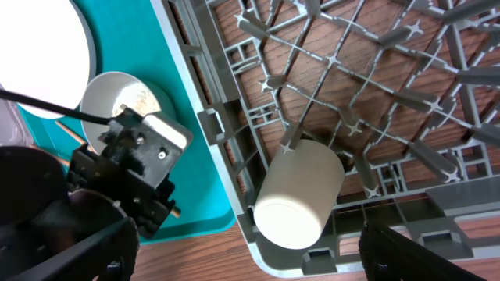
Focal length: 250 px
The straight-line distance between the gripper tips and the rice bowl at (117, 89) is 0.312 metres.
